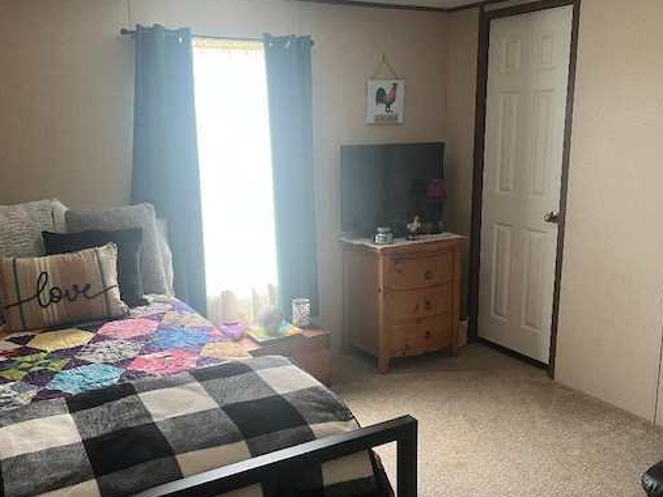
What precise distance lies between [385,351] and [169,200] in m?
1.54

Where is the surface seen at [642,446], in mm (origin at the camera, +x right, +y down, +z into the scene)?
(1437, 915, 2975)

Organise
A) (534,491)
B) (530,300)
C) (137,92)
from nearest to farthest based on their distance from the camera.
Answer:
(534,491) < (137,92) < (530,300)

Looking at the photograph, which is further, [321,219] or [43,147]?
[321,219]

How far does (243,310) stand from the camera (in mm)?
3746

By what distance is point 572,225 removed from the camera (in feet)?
11.5

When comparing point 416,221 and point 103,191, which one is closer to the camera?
point 103,191

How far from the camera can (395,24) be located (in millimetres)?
4005

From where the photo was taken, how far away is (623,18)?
3.12 metres

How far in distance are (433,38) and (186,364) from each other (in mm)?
2973

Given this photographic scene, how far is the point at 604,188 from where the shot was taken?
3302 mm

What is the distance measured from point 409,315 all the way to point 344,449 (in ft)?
7.79

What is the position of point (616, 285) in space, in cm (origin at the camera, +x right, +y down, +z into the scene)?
(147, 19, 330)

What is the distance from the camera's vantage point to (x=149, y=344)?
7.55 ft

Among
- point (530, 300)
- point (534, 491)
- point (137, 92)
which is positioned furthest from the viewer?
point (530, 300)

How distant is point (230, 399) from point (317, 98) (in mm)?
2465

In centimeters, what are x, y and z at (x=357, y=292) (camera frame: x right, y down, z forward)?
(16, 27, 394)

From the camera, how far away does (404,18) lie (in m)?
4.04

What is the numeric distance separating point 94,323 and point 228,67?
66.0 inches

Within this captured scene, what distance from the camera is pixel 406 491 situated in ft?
5.16

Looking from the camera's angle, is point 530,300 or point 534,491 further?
point 530,300

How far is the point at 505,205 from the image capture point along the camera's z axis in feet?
13.1

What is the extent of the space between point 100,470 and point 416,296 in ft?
8.63
